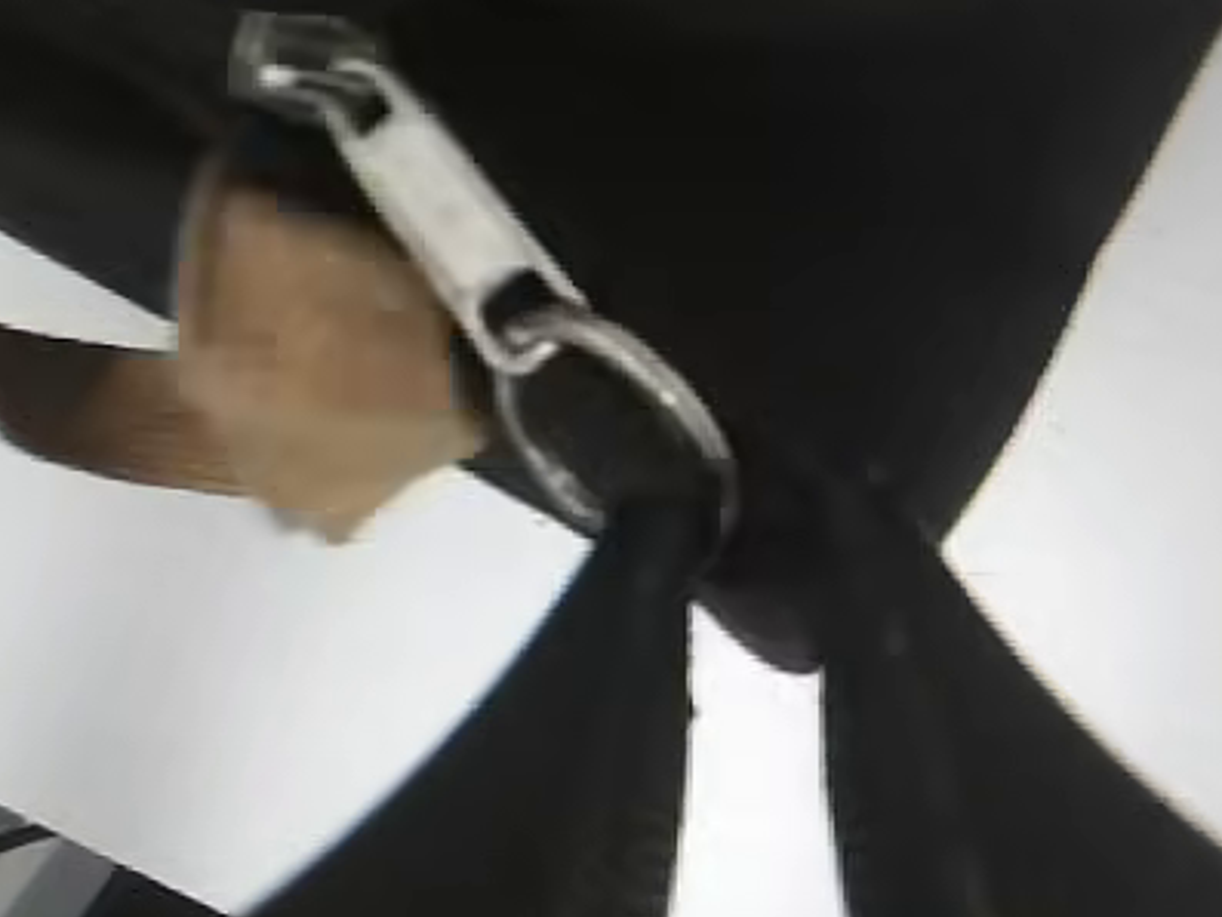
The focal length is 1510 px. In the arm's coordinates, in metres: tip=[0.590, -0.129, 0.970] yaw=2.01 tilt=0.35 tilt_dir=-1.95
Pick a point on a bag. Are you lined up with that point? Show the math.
Bag: at (820, 84)
Going straight down, the gripper lands at: (967, 286)
Error right in the image ≈ -0.025 m
Error up in the image ≈ 0.039 m
Image right, in the arm's axes = (cos(yaw), sin(yaw)) = (cos(2.01), sin(2.01)) = (-0.425, 0.905)
Image up, in the arm's axes = (-sin(yaw), cos(yaw)) = (-0.905, -0.425)
Move = error right × image right + error up × image up = -0.025 × (-0.425, 0.905) + 0.039 × (-0.905, -0.425) = (-0.025, -0.039) m
Target = tip + move = (0.590, -0.129) + (-0.025, -0.039) = (0.565, -0.168) m
Distance to move = √((-0.025)² + (-0.039)²) = 0.046 m
Lined up (within 0.02 m)? 0.046 ≥ 0.02, so no
